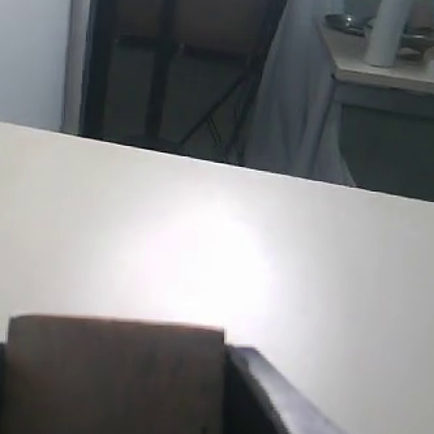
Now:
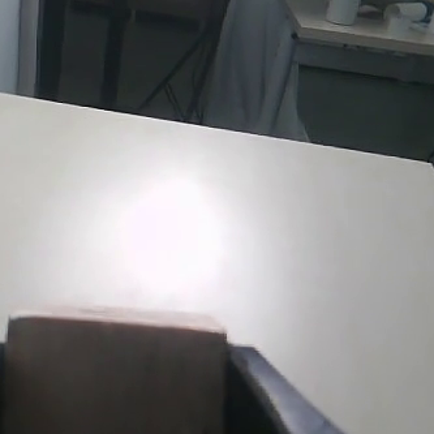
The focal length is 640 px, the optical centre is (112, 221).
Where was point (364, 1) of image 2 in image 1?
[403, 44]
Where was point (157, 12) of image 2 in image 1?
[202, 47]
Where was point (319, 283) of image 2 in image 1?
[332, 318]
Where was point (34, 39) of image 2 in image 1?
[80, 77]
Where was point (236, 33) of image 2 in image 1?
[279, 71]
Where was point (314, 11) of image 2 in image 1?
[353, 52]
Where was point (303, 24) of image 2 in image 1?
[341, 65]
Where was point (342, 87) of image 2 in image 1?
[387, 125]
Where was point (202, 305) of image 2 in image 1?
hidden
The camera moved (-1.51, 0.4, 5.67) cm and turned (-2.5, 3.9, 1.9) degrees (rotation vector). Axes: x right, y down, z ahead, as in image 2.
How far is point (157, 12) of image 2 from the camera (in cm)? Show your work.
In image 1: (202, 47)
Lens distortion: small
With the camera's turn undone = (202, 47) rotated by (2.5, -3.9, -1.9) degrees = (153, 16)
Shift in x = 153 - 157 = -4 px, too small to triangulate
Estimated depth ~ 356.6 cm
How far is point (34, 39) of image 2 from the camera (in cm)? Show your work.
In image 1: (80, 77)
Lens distortion: small
With the camera's turn undone = (80, 77) rotated by (2.5, -3.9, -1.9) degrees = (30, 48)
Shift in y = 48 - 39 = 9 px, too small to triangulate
Estimated depth ~ 149.0 cm
